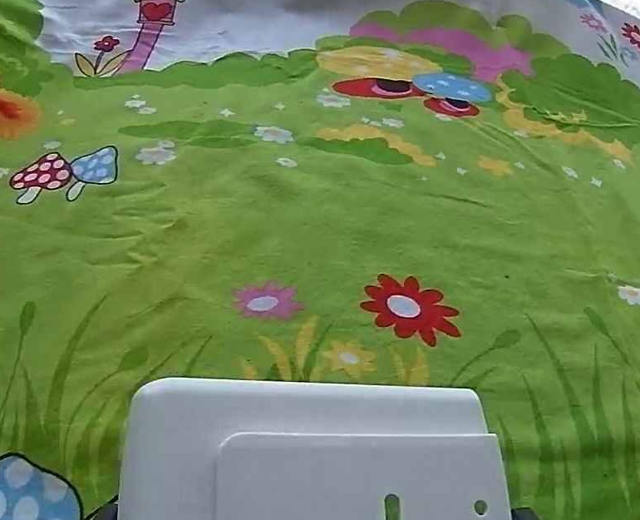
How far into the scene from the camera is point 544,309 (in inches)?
8.45

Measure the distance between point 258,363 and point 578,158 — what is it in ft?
0.83

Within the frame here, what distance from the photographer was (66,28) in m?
0.33

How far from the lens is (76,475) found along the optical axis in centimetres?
14.7

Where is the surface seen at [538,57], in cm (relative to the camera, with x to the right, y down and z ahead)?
(17.8, -17.7, 37.8)

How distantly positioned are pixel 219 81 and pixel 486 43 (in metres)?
0.22

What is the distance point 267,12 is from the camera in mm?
382

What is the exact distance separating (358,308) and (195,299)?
0.07 m

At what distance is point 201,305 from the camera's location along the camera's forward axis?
195mm

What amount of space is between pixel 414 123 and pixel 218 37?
167mm

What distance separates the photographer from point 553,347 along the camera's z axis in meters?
0.20

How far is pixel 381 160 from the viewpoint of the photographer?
26.9 cm

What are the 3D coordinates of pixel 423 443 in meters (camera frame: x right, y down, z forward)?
(0.022, 0.038, 0.101)

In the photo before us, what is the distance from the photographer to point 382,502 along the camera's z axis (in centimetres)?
9.1

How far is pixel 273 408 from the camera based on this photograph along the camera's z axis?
101 millimetres

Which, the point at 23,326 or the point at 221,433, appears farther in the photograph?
the point at 23,326

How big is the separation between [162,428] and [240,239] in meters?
0.13

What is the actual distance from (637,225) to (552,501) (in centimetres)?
19.1

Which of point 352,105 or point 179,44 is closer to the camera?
point 352,105

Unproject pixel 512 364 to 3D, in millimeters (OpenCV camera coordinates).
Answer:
(78, 40, 194)

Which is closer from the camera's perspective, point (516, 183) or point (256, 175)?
point (256, 175)

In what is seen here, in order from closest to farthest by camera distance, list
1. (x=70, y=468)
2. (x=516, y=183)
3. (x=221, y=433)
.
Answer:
(x=221, y=433), (x=70, y=468), (x=516, y=183)

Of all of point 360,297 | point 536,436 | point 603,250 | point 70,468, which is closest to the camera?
point 70,468
